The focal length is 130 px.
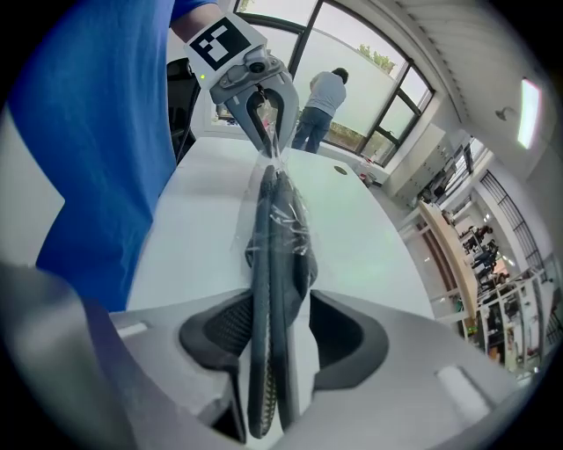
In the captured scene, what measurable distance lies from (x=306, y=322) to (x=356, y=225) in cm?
24.0

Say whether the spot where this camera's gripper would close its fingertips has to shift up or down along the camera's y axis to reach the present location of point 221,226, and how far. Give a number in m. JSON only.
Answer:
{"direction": "up", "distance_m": 0.051}

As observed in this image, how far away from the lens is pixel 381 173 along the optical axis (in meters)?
2.366

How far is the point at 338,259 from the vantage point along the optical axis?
0.723ft

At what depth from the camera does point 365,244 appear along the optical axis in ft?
0.863

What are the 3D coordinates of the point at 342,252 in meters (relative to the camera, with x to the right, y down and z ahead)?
(0.112, 0.052, 0.232)

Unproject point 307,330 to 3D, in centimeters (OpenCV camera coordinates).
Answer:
(3.2, 13.6, 14.2)

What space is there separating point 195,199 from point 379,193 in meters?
3.217

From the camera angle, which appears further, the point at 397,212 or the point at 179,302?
the point at 397,212

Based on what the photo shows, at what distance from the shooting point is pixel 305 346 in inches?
5.05

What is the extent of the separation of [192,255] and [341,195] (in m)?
0.369

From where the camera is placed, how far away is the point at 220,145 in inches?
13.29

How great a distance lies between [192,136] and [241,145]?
0.908 meters

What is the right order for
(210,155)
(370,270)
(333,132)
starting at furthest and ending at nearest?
(333,132) > (210,155) > (370,270)

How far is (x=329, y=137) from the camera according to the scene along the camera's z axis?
2.084 meters

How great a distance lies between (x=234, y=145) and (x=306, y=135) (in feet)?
4.728

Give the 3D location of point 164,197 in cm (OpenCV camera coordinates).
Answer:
(-21.6, -5.1, 19.1)

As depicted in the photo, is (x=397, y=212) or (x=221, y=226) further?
(x=397, y=212)

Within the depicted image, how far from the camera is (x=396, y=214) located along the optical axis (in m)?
2.158

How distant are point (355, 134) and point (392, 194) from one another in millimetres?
1522

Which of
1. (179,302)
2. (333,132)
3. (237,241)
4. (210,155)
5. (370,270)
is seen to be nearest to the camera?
(179,302)

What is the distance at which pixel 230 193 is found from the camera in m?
0.236

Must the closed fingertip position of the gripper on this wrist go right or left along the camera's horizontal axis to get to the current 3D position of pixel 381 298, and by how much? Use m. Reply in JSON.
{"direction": "right", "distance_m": 0.191}

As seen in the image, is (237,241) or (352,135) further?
(352,135)

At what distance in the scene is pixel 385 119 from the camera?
1.689m

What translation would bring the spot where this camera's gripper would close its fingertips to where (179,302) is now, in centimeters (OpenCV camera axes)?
(-11.3, 3.8, 1.2)

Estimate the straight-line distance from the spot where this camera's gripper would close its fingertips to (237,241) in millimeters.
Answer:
104
